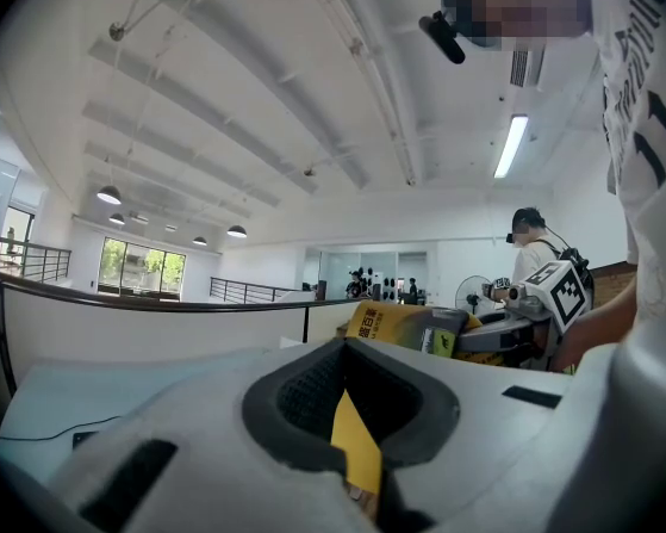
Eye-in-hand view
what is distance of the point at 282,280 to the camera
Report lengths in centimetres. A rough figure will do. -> about 522 cm
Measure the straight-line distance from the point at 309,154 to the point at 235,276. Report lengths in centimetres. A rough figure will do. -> about 515 cm
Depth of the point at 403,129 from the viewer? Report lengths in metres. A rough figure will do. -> about 2.03 m
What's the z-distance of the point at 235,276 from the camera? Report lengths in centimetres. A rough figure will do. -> about 634 cm
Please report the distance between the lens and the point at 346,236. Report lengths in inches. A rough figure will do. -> about 165 in
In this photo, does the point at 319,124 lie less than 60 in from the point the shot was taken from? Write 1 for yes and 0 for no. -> 0
